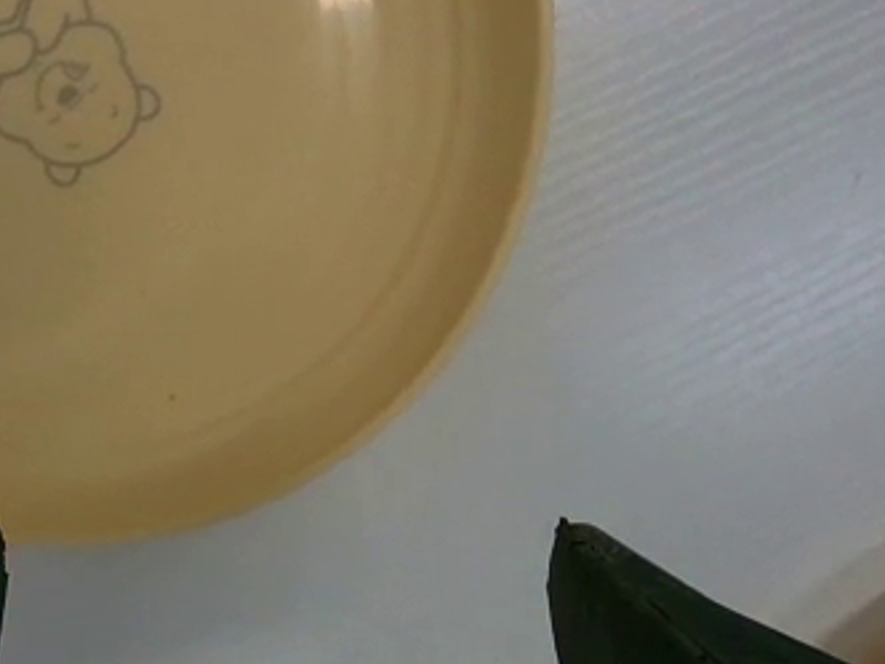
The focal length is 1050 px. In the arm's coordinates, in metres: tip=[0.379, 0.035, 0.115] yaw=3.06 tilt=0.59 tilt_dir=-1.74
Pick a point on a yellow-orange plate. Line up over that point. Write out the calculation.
Yellow-orange plate: pixel (43, 148)
Where the gripper would land: (275, 385)
Offset right in the picture: about -0.048 m
Offset up in the picture: about 0.053 m
Picture right, in the arm's axes = (cos(yaw), sin(yaw)) = (cos(3.06), sin(3.06)) = (-0.997, 0.082)
Picture up, in the arm's axes = (-sin(yaw), cos(yaw)) = (-0.082, -0.997)
Move = offset right * picture right + offset up * picture up = -0.048 * (-0.997, 0.082) + 0.053 * (-0.082, -0.997) = (0.044, -0.057) m
Target = tip + move = (0.379, 0.035) + (0.044, -0.057) = (0.423, -0.022) m
Length of the move = sqrt(0.044^2 + (-0.057)^2) = 0.072 m
Already lined up (within 0.02 m)? 0.072 >= 0.02, so no
